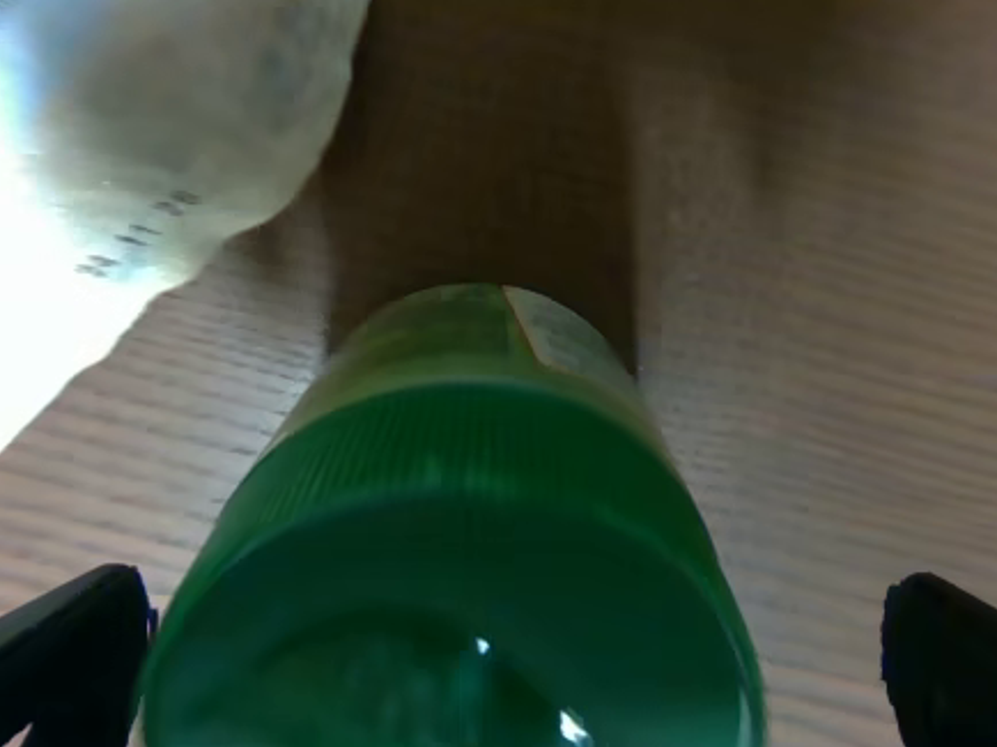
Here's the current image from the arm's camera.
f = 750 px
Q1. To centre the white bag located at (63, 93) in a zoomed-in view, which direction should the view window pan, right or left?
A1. left

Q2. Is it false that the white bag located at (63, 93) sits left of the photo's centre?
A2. no

